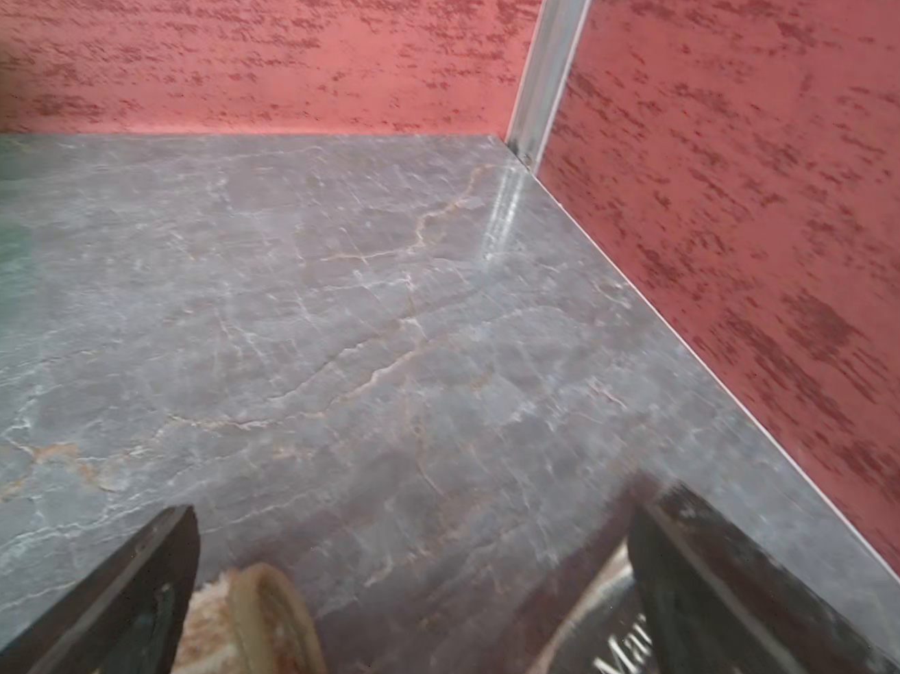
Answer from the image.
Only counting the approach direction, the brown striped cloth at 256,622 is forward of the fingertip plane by 1.2 cm.
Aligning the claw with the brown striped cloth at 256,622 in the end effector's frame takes 4.3 cm to the left and 5.2 cm down.
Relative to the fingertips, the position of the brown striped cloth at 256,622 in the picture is lower.
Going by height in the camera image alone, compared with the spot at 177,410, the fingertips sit lower.
